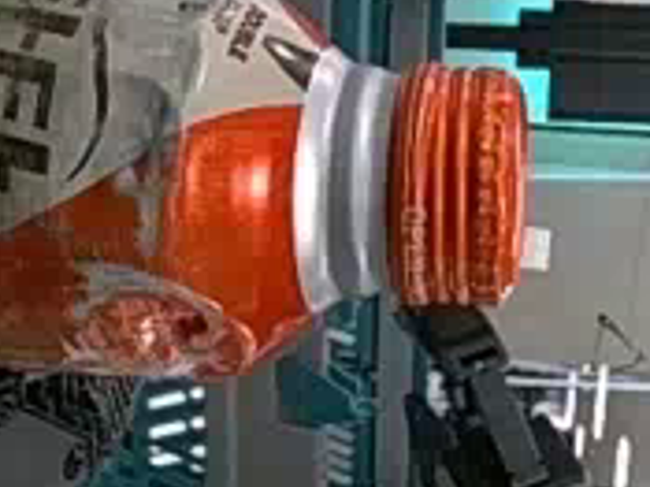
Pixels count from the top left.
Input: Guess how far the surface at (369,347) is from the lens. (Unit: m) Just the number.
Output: 0.63
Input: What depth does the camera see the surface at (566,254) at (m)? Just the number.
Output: 2.31
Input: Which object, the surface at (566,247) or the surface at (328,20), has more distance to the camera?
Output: surface at (566,247)
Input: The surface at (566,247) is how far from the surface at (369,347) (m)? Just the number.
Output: 1.81
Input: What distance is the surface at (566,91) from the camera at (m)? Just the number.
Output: 1.55
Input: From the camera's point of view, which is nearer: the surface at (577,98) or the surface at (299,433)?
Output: surface at (299,433)
